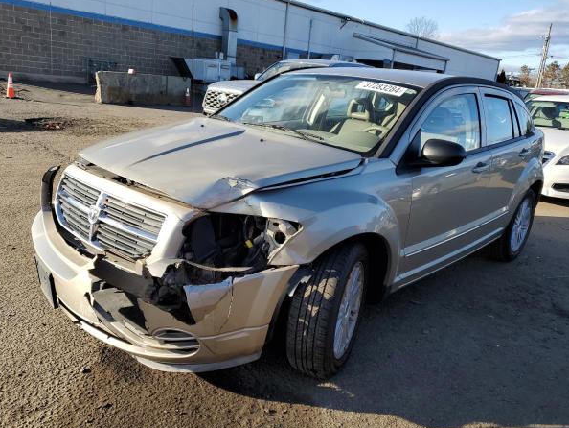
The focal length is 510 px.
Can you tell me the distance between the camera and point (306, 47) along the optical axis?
107 feet

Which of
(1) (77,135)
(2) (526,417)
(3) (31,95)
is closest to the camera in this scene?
(2) (526,417)

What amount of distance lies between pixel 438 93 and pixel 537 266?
2.75 meters

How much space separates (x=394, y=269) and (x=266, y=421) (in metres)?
1.31

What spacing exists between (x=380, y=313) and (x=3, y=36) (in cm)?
2117

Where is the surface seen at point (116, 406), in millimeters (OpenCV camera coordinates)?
(-876, 1000, 2647)

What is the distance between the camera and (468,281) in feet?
15.8

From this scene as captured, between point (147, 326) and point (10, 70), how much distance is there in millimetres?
21148

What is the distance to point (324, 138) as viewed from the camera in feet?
11.5

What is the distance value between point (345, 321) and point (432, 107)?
1.70m

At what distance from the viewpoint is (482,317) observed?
4112 millimetres

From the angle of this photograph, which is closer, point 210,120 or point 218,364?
point 218,364

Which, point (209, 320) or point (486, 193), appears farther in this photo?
point (486, 193)

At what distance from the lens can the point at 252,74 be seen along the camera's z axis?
30.1m

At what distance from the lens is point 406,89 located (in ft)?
12.3

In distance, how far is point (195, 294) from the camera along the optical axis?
234 cm

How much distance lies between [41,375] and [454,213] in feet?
9.97

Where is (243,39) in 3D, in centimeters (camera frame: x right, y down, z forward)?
(-232, -991, 2879)

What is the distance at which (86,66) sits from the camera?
22.5m

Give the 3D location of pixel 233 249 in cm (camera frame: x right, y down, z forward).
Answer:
(-27, 18, 266)

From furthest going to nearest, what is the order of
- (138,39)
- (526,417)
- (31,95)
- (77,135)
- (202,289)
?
(138,39)
(31,95)
(77,135)
(526,417)
(202,289)

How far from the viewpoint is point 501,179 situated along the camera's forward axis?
182 inches

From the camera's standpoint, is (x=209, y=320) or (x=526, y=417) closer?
(x=209, y=320)
